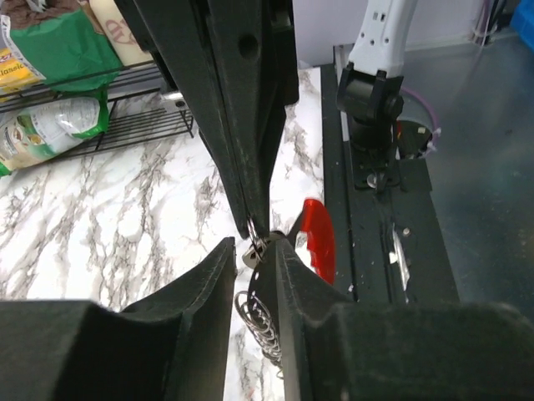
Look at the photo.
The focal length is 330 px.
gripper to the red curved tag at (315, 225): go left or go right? right
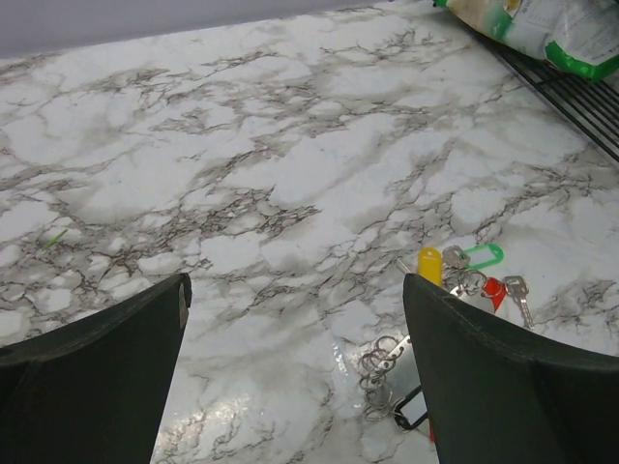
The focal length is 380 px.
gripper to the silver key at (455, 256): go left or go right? right
